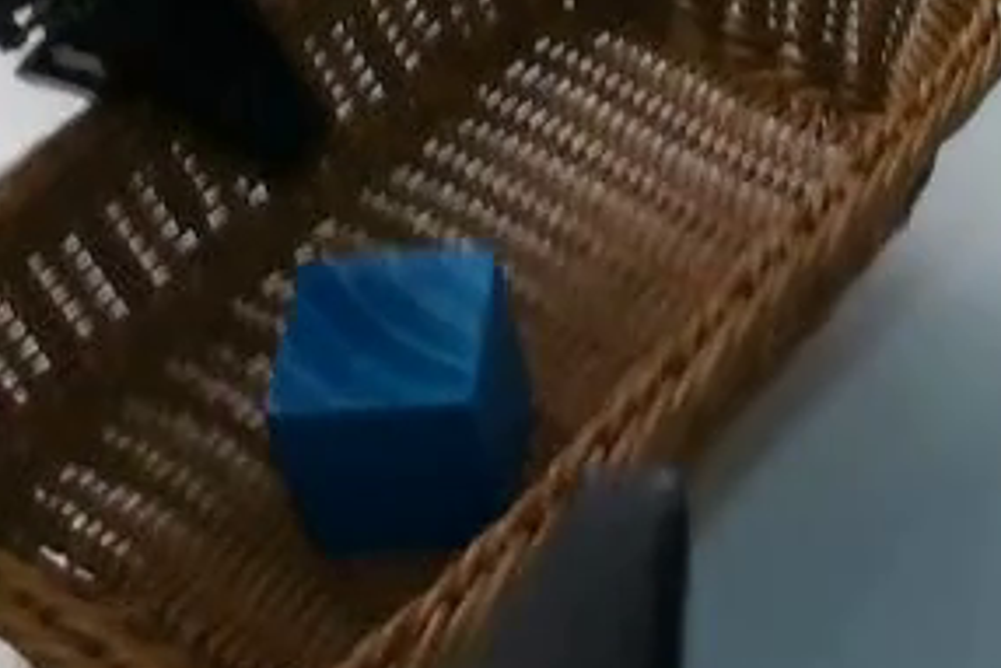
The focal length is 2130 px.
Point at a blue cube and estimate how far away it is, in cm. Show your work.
Position in the image: (397, 396)
Opposite edges: (387, 254), (409, 547)
Apparent span = √((409 − 387)² + (547 − 254)²) = 294 px
Real span ≈ 7.3 cm
Depth = focal length × real span / apparent span = 2130 × 7.3 / 294 = 52.9 cm
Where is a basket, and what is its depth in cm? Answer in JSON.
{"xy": [614, 47], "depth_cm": 68.2}
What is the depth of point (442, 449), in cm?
51.3
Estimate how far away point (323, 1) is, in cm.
61.3
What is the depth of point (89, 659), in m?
0.43
